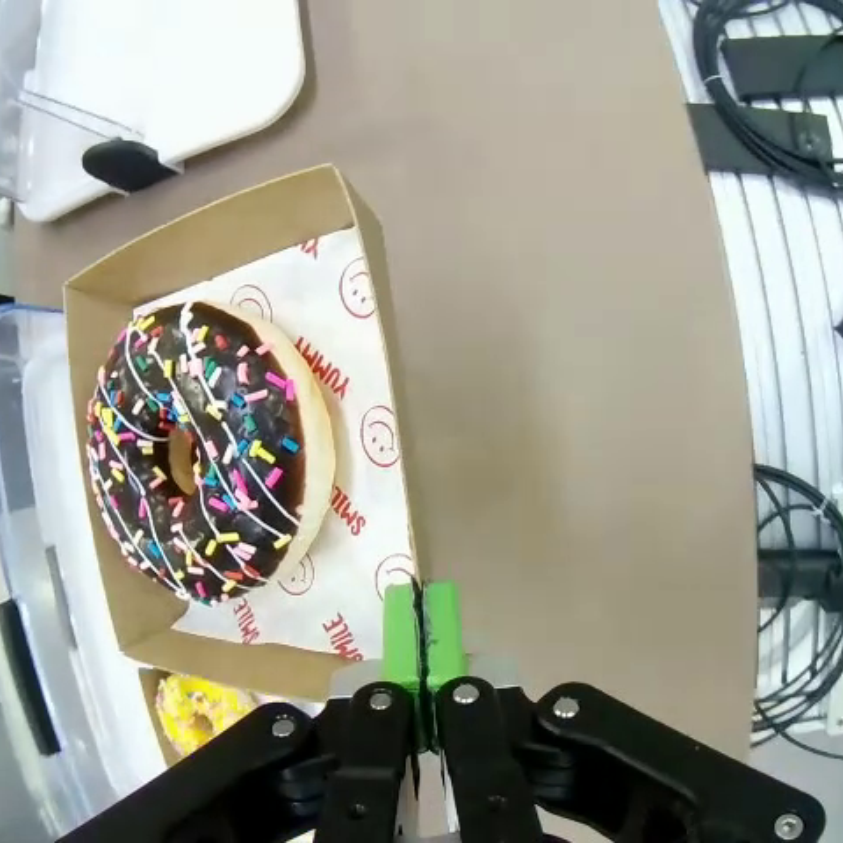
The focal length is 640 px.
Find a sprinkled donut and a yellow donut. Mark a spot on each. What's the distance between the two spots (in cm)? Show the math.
Sprinkled donut: at (204, 376), depth ≈ 16.8 cm
Yellow donut: at (197, 710), depth ≈ 44.3 cm
Offset across the image ≈ 25.5 cm
Depth offset = 44.3 - 16.8 = 27.5 cm
Straight-line distance = √(offset across the image² + depth offset²) = √(25.5² + 27.5²) = 37.5 cm
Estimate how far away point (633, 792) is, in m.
0.083
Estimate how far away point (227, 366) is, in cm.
16.6
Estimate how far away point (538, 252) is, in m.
0.384
